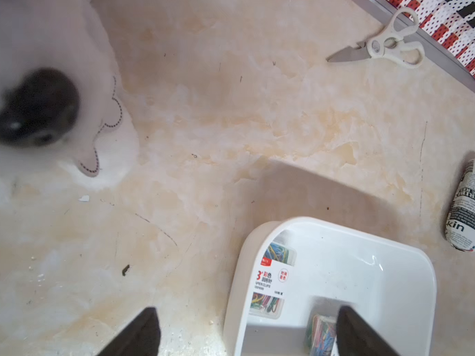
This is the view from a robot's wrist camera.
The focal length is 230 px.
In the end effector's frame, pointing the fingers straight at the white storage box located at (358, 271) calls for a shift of 0.148 metres to the right and 0.141 metres down.
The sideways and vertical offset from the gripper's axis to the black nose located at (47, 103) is 0.049 metres to the left and 0.080 metres up.
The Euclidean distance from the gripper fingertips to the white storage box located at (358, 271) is 0.262 metres.
